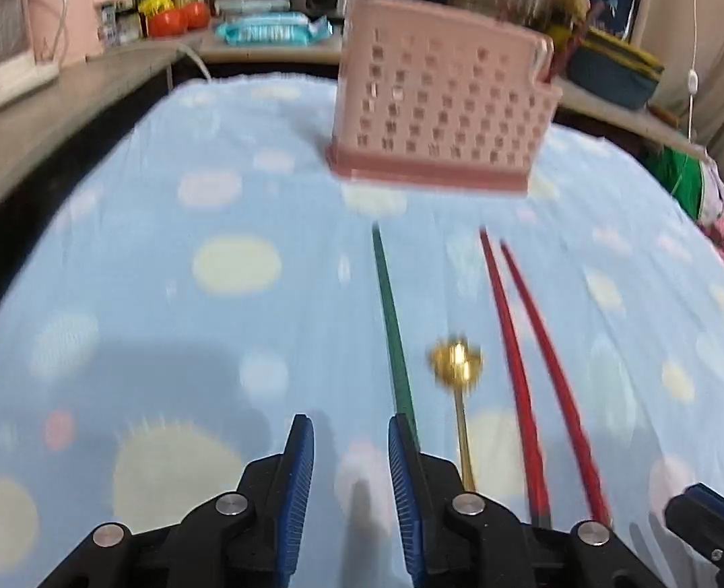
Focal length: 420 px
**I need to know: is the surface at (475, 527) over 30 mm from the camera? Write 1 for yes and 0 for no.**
1

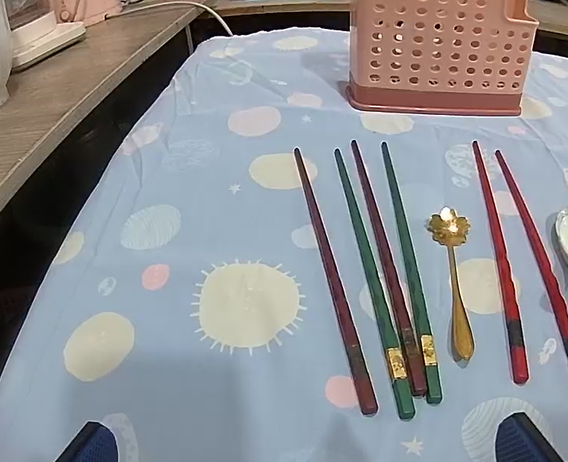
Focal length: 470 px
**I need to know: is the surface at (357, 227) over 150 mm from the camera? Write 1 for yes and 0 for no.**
1

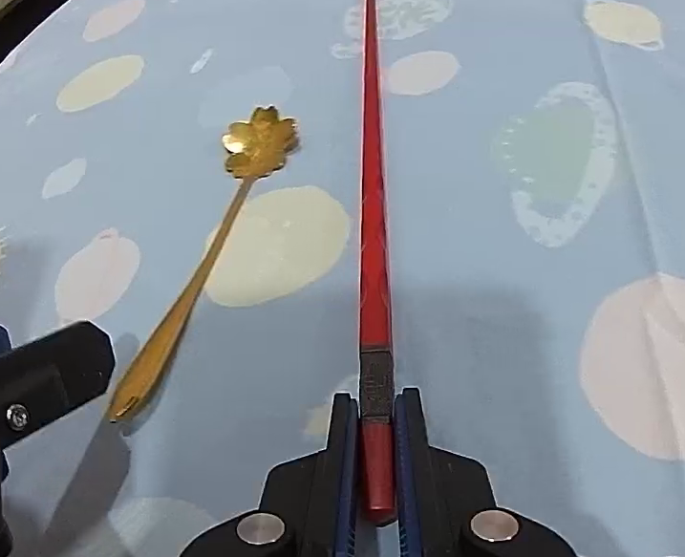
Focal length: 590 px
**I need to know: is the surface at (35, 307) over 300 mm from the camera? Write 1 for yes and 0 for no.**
0

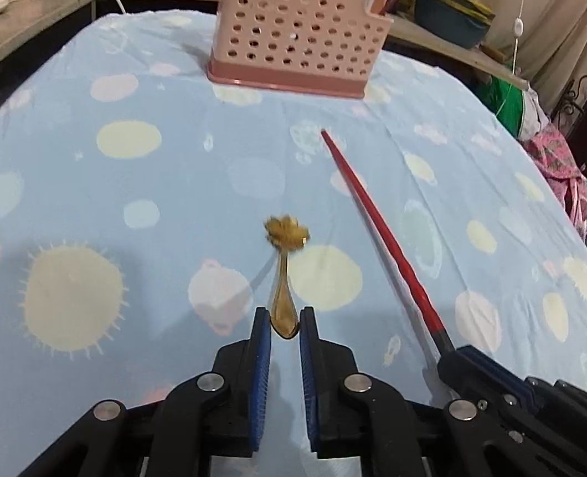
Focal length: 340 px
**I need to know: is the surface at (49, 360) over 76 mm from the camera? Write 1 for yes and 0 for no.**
1

